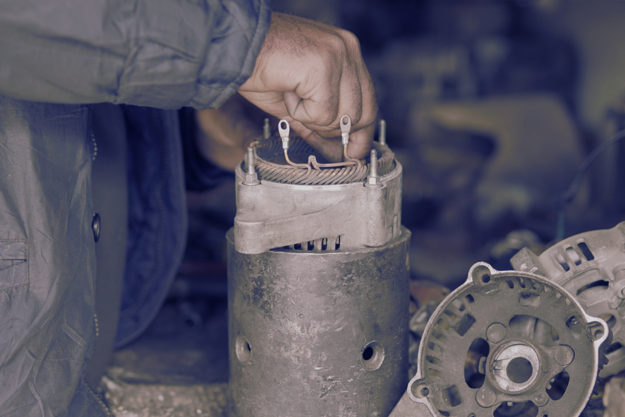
What distance separates the motor metal casing at pixel (317, 212) from the camera?
Depth: 700 mm.
Looking at this photo, is pixel (110, 18) farther from the camera than pixel (80, 219)? Reply YES or NO.
NO
What's the camera depth reading for pixel (292, 34)?
I'd estimate 719 mm.
Distance of the coiled copper wire from the lens?
Close to 715 mm.
What's the camera's distance to pixel (43, 168)?
Roughly 734 mm.
